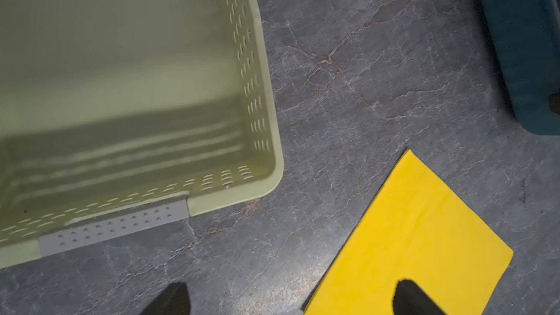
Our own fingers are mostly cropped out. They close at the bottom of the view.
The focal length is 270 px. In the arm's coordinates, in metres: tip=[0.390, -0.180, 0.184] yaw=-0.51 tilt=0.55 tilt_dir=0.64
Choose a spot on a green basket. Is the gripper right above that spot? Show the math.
Green basket: pixel (87, 91)
Spot straight below the gripper: (241, 209)
Gap right in the image ≈ -0.128 m
Gap up in the image ≈ 0.098 m
Image right, in the arm's axes = (cos(yaw), sin(yaw)) = (cos(-0.51), sin(-0.51)) = (0.873, -0.488)
Image up, in the arm's axes = (-sin(yaw), cos(yaw)) = (0.488, 0.873)
Move = gap right · image right + gap up · image up = -0.128 · (0.873, -0.488) + 0.098 · (0.488, 0.873) = (-0.064, 0.148) m
Target = tip + move = (0.390, -0.180) + (-0.064, 0.148) = (0.326, -0.032) m
Length of the move = √((-0.064)² + 0.148²) = 0.161 m
Lined up (within 0.02 m)? 0.161 ≥ 0.02, so no
